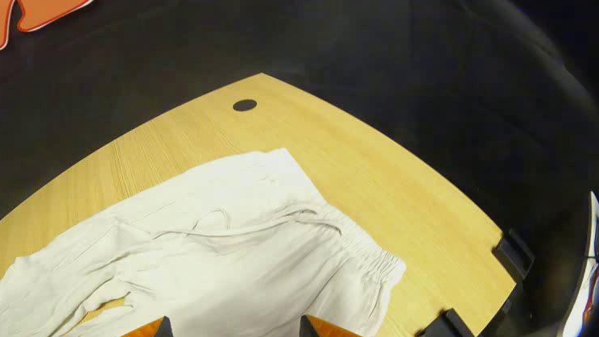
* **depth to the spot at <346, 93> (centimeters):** 80.5
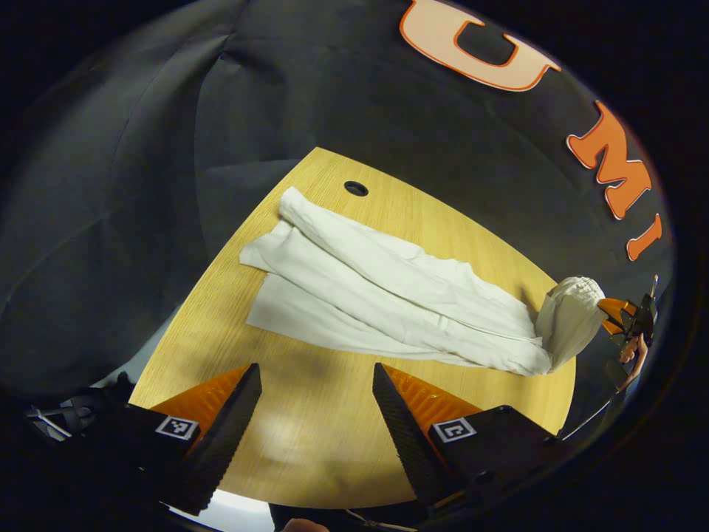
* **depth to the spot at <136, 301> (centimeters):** 56.3
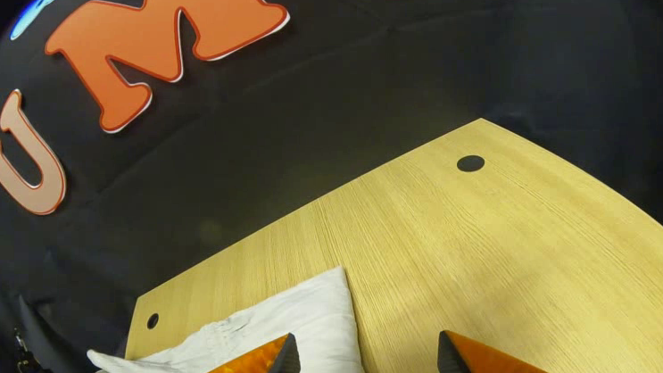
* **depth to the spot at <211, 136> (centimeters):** 45.8
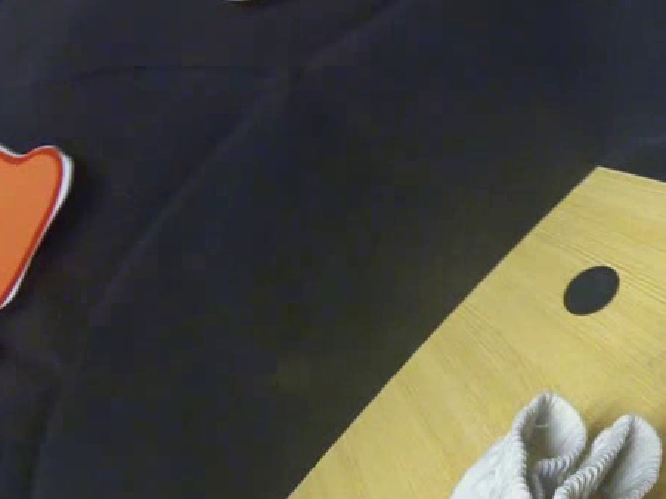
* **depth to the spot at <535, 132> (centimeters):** 39.7
